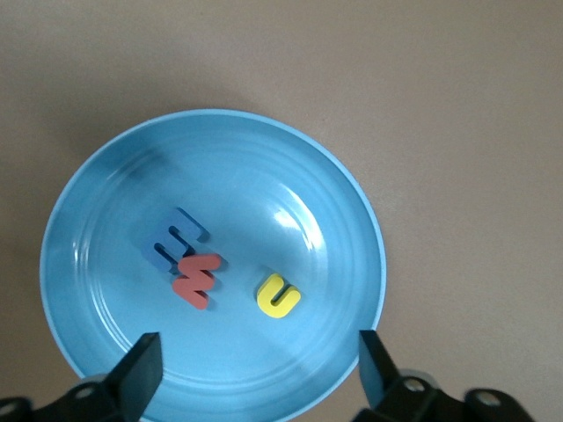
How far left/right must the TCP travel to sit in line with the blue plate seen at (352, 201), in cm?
Close to 5.1 cm to the right.
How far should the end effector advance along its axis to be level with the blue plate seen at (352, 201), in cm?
Around 4.3 cm to go.
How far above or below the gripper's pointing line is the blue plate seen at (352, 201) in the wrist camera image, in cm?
6.1 cm up in the wrist view.
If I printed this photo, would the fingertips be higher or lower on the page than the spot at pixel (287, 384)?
The fingertips are higher in the photo.
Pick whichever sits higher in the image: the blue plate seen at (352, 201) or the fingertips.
The blue plate seen at (352, 201) is higher in the image.
